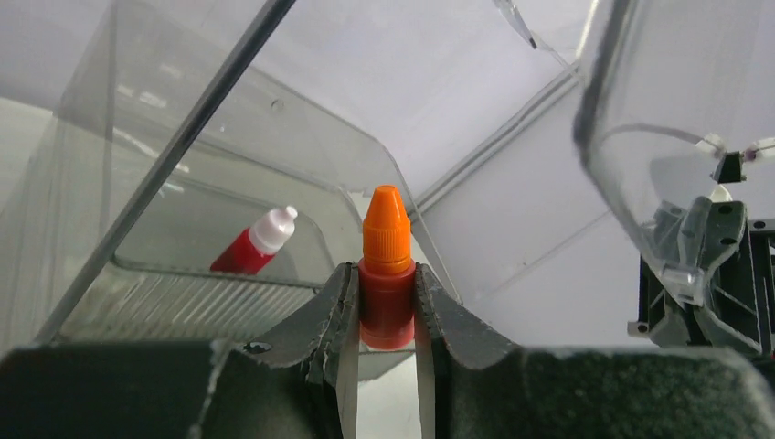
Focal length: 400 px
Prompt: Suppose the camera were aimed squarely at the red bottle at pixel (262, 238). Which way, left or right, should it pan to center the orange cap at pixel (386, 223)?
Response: Right.

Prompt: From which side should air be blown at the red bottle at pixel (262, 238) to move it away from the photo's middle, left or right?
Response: Right.

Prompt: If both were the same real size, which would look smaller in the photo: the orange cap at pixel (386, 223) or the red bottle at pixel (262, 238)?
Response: The red bottle.

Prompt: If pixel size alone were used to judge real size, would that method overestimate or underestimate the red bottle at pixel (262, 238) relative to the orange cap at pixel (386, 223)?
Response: Underestimate.

